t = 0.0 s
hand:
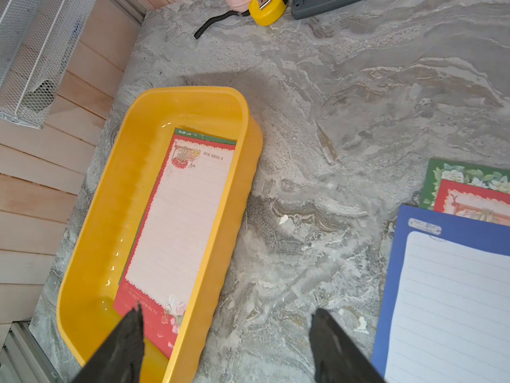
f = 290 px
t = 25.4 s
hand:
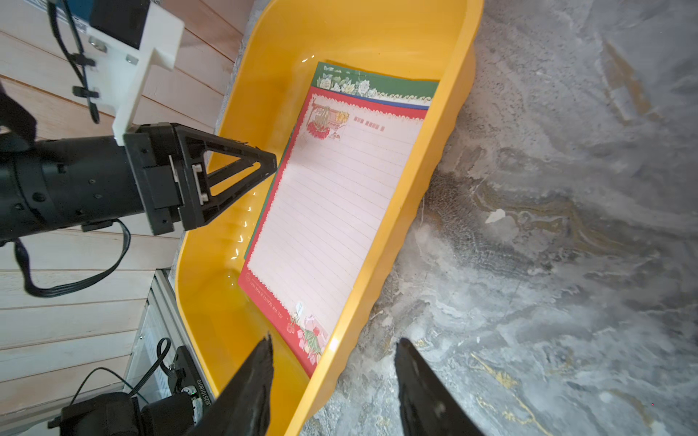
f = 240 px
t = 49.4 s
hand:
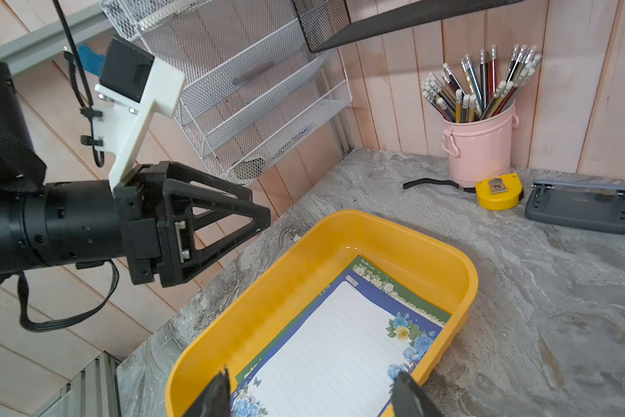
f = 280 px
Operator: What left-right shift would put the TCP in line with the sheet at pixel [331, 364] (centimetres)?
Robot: 2.1 to the right
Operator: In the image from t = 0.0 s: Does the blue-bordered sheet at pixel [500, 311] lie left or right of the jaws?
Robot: right
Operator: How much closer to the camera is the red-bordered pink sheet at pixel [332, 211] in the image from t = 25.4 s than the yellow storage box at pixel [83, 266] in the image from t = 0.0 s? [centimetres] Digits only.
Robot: 18.5
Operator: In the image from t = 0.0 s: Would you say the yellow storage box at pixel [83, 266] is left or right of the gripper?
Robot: left
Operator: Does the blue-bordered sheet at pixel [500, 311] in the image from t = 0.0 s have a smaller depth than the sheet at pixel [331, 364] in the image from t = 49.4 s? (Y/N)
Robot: Y
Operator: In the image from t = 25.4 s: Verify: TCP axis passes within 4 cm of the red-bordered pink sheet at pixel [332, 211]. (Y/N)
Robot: Y
